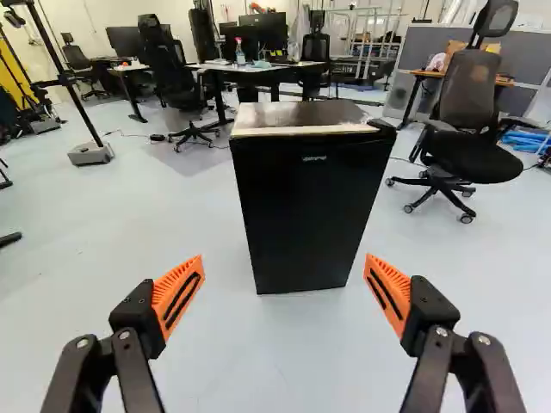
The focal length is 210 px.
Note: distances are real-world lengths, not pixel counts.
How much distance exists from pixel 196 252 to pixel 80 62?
240.36 inches

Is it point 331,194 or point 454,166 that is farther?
point 454,166

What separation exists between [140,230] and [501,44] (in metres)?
4.110

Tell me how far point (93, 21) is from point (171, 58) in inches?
177.37

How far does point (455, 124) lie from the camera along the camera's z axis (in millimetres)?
1334

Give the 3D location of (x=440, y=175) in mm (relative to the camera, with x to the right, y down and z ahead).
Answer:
(1065, -264, 1385)

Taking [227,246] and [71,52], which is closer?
[227,246]

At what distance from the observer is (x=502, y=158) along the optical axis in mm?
1227

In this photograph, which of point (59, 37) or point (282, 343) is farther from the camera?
point (59, 37)

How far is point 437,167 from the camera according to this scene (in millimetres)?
1374

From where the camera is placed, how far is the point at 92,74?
15.571 feet

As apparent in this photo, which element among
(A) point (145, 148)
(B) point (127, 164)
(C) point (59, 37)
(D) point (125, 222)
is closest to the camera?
(D) point (125, 222)

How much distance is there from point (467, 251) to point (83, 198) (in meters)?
2.857

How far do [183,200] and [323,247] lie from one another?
4.232 feet

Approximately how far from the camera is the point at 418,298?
4.65 inches

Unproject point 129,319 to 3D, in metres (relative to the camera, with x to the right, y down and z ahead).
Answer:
(-0.080, 0.054, 0.105)

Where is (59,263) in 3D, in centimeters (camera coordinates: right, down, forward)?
(-132.9, 29.1, 119.0)

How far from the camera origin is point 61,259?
1214 millimetres

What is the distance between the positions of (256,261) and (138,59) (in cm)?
327.0

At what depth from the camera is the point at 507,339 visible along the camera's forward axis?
847mm

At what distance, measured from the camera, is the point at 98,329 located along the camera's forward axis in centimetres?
90.6

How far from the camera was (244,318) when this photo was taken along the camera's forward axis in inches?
36.94

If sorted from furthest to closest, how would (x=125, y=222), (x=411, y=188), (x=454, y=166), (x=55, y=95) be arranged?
(x=55, y=95) → (x=411, y=188) → (x=125, y=222) → (x=454, y=166)
